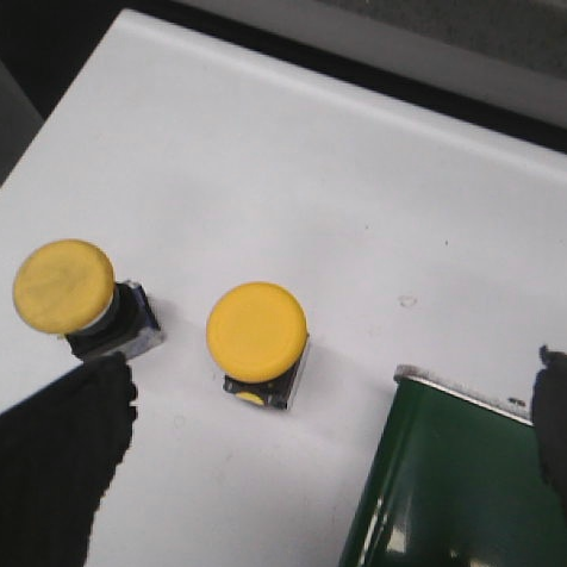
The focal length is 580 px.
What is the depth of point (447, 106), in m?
0.346
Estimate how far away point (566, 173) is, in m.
0.330
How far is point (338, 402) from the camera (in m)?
0.280
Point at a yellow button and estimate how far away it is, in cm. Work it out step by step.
Location: (257, 322)
Edge pixels: (215, 359), (298, 304)
Span in pixels = sqrt((298 - 215)^2 + (359 - 304)^2) = 100 px
Real span: about 3.7 cm
Depth = focal length * real span / span in pixels = 580 * 3.7 / 100 = 21.5 cm
